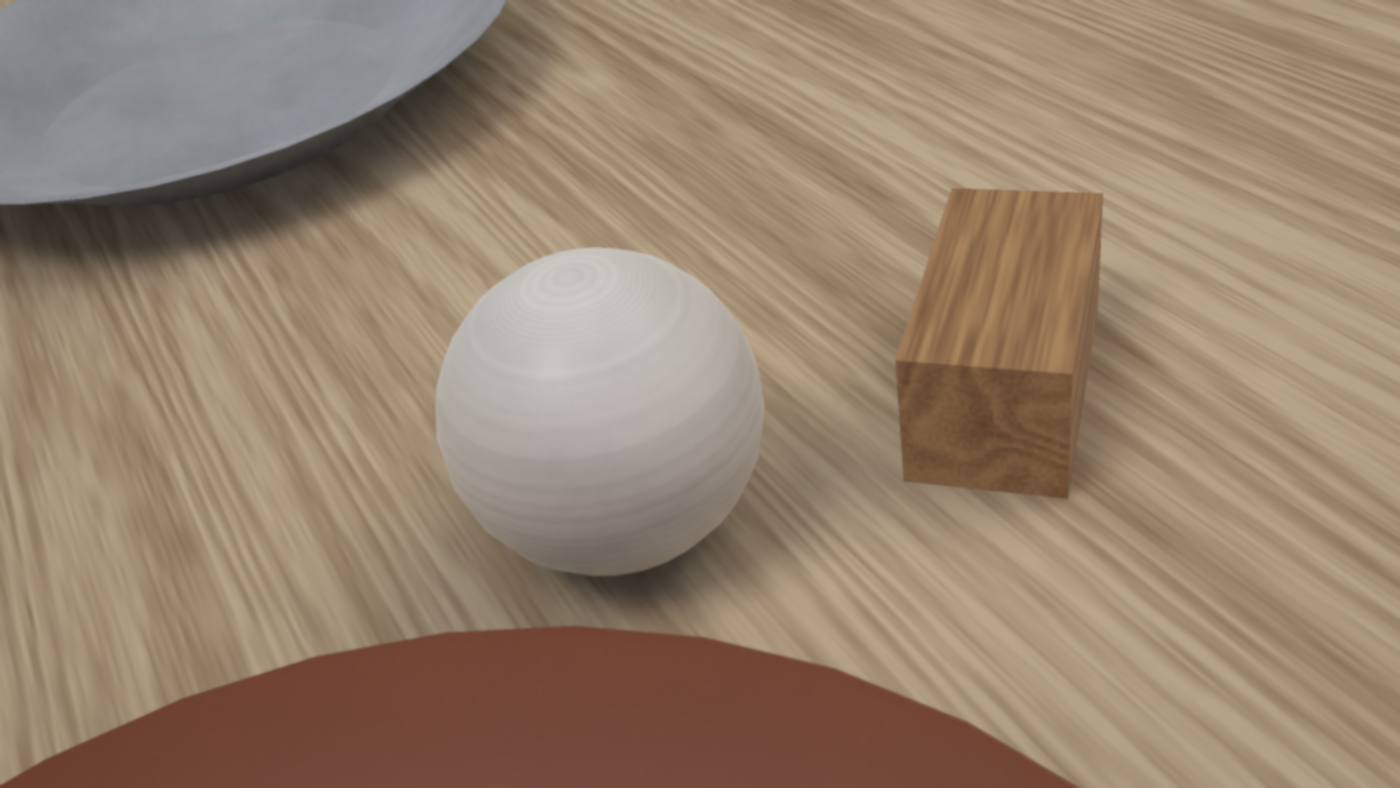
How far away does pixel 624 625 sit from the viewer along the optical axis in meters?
0.230

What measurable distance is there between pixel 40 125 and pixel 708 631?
31.0cm

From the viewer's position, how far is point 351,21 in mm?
453

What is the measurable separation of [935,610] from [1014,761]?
4.7 cm

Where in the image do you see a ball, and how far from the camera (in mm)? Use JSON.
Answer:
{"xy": [599, 411], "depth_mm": 204}

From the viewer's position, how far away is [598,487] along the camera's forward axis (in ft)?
0.677

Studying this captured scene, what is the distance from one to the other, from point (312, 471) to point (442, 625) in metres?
0.057

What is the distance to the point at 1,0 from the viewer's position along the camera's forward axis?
538mm

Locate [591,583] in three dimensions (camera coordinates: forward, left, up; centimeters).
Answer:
(23.9, 1.9, -3.4)

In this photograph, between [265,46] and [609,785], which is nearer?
[609,785]

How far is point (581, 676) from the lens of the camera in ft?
0.663

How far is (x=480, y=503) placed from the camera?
8.53 inches

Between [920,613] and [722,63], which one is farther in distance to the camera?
[722,63]

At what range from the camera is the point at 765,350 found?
0.935ft

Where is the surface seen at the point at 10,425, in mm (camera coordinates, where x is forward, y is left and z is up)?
(304, 155, -7)

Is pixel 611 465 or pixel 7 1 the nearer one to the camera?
pixel 611 465

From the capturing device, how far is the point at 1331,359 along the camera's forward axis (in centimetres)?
25.7
